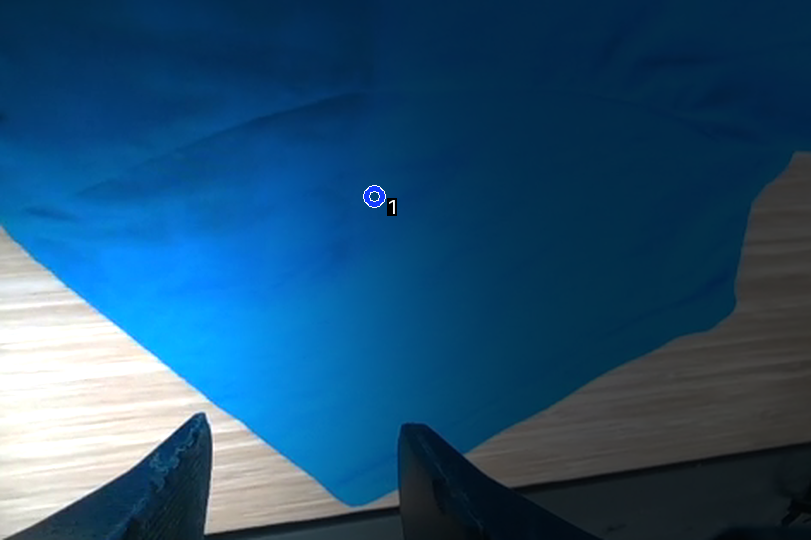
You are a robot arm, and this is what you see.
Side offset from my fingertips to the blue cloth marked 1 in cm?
right 1.7 centimetres

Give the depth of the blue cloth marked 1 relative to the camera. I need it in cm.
17.4 centimetres

